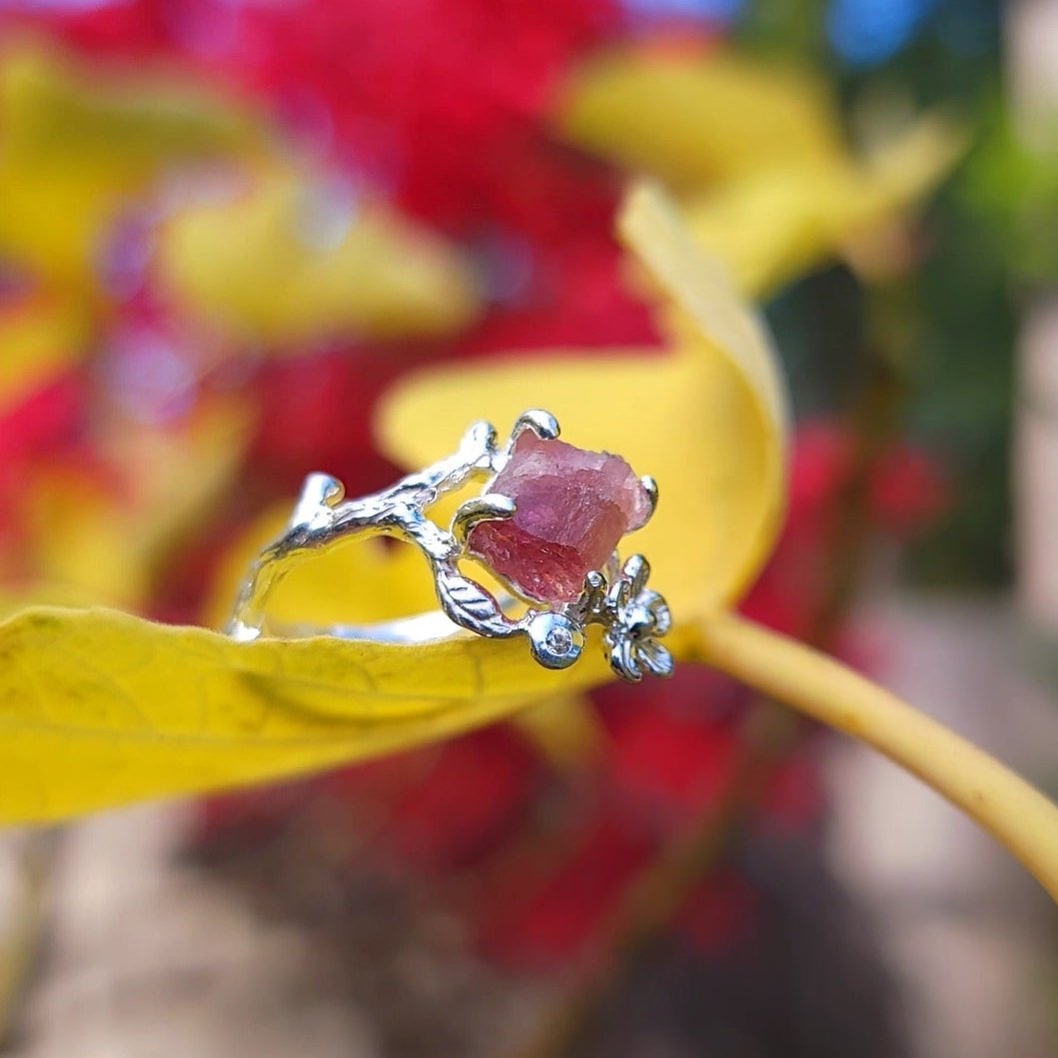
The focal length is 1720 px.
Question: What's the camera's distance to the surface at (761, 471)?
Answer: 8.9 cm.

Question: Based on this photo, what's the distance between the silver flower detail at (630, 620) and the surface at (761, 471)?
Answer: 1.2 cm.

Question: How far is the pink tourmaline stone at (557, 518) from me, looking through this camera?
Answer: 8.5 cm.

